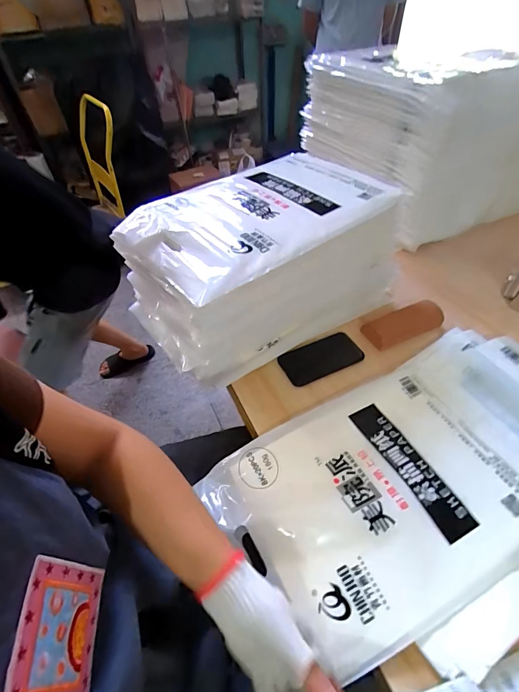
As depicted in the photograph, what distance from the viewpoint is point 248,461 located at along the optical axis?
0.51 m

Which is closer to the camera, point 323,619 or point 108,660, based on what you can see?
point 108,660

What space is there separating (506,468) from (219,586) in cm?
41.7

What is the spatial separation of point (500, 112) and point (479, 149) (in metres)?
0.09

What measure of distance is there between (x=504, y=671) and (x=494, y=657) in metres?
0.01

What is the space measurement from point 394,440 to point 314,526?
174mm

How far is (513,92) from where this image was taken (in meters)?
0.65

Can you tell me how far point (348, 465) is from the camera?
1.608 feet

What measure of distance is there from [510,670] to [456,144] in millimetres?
826

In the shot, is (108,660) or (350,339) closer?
(108,660)

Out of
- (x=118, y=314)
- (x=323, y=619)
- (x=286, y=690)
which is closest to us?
(x=286, y=690)

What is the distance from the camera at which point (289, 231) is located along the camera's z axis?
1.765ft

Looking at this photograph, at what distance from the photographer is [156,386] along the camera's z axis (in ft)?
5.23

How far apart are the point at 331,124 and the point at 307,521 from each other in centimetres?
94.0

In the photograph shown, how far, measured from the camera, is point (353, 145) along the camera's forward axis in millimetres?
842

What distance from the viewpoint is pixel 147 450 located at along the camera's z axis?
15.22 inches

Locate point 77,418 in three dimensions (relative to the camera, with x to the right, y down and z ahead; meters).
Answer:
(-0.192, 0.076, 0.367)

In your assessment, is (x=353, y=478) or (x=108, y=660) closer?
(x=108, y=660)

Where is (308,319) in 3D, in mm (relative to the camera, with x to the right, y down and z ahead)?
(95, -52, 684)

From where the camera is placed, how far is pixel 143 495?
0.37 metres

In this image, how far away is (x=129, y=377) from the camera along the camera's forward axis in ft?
5.30

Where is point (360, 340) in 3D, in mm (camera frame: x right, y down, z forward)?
(194, -10, 668)

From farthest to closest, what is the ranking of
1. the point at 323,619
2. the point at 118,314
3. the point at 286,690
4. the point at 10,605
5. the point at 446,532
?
the point at 118,314, the point at 446,532, the point at 323,619, the point at 286,690, the point at 10,605
